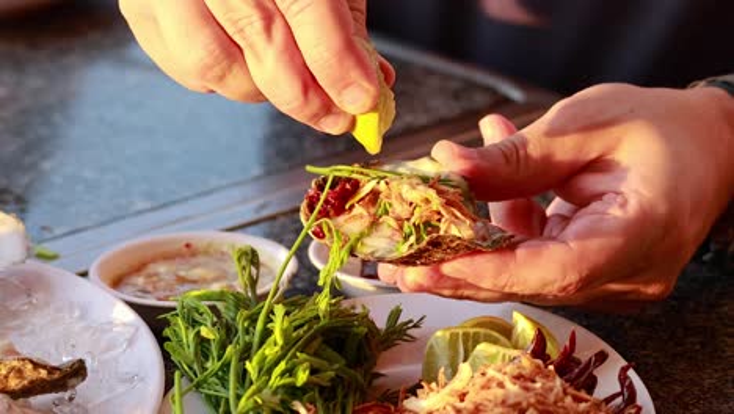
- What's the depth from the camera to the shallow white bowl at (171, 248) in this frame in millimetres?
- Approximately 936 mm.
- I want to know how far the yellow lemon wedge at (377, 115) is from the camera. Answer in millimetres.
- Approximately 777 mm.
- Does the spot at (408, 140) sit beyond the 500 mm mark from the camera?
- Yes.
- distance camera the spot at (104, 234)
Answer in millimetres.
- Approximately 1004 mm.
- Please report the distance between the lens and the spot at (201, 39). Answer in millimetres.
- Approximately 772 mm.
